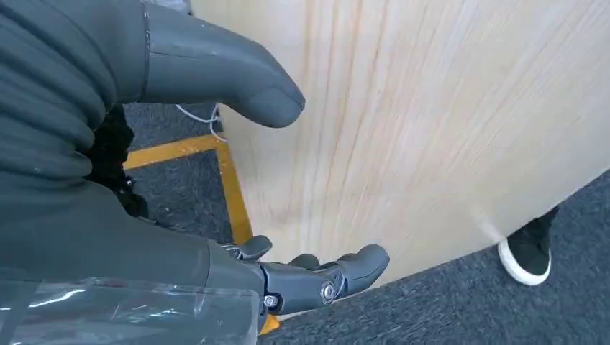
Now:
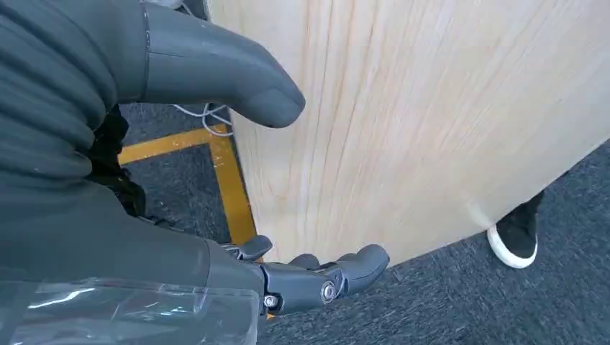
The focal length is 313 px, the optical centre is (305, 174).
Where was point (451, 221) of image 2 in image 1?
[460, 236]
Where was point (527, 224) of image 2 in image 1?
[540, 239]
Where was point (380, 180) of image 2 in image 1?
[386, 199]
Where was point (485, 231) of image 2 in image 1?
[496, 245]
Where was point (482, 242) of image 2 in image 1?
[492, 257]
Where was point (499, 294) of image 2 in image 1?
[509, 311]
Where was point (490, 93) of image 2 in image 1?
[503, 113]
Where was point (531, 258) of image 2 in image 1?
[544, 275]
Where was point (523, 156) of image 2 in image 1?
[537, 173]
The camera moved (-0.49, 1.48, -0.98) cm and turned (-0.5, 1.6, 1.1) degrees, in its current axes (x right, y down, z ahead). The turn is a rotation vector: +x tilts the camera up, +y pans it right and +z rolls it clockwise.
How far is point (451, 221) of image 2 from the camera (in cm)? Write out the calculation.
In image 1: (460, 236)
Lens distortion: small
Without the rotation = (460, 236) rotated by (0.5, -1.6, -1.1) degrees = (450, 230)
Parallax in y = 230 − 221 = 9 px, too small to triangulate
Estimated depth ≈ 59.1 cm
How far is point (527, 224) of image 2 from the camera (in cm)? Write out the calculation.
In image 1: (540, 239)
Lens distortion: small
Without the rotation = (540, 239) rotated by (0.5, -1.6, -1.1) degrees = (527, 231)
Parallax in y = 231 − 224 = 7 px, too small to triangulate
Estimated depth ≈ 75.2 cm
